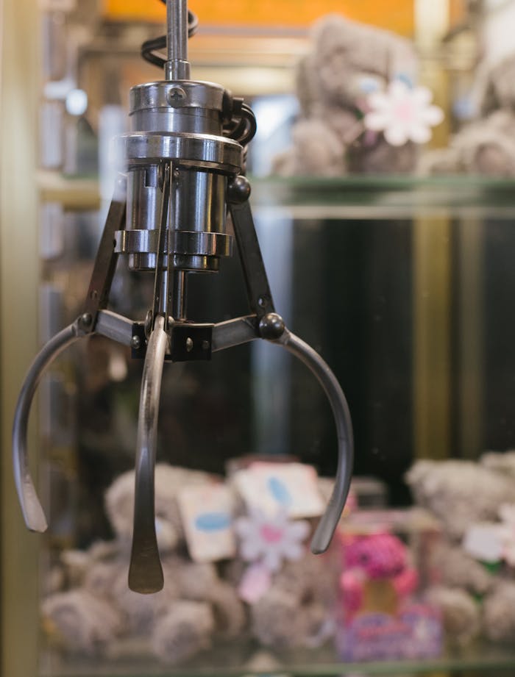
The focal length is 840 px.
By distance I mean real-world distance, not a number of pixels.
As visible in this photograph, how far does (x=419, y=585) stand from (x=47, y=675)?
362 mm

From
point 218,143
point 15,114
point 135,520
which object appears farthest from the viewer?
point 15,114

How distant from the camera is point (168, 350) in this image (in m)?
0.33

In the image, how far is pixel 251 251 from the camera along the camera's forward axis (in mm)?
361

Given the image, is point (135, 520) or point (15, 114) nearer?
point (135, 520)

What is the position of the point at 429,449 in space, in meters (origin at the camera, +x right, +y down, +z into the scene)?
(0.19, 0.12, 0.93)

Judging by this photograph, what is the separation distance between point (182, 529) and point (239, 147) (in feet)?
1.76

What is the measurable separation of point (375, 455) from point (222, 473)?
163 mm

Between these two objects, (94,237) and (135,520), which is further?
(94,237)

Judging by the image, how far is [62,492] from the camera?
33.5 inches

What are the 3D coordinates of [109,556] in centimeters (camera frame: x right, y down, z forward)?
(-15, 22, 83)

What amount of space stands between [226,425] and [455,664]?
12.9 inches

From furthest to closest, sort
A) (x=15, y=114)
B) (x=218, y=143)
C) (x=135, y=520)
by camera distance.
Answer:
(x=15, y=114), (x=218, y=143), (x=135, y=520)

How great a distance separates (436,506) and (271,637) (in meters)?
0.21

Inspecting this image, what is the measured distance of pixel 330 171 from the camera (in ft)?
2.70

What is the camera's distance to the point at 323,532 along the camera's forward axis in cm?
35

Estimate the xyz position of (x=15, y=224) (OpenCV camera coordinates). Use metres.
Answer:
(-0.22, -0.11, 0.77)

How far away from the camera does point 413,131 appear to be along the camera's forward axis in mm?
836

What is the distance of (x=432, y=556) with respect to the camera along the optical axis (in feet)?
2.71

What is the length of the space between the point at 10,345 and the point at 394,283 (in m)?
0.41

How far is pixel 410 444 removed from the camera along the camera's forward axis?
915 millimetres

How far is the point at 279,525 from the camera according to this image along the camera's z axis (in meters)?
0.80
